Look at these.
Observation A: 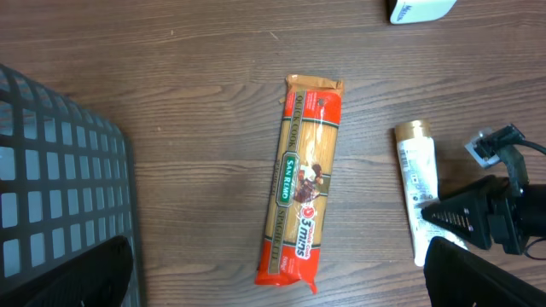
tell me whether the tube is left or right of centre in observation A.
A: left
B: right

B

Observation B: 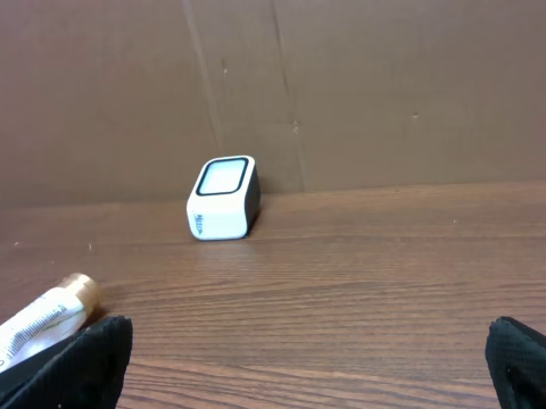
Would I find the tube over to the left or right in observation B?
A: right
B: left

B

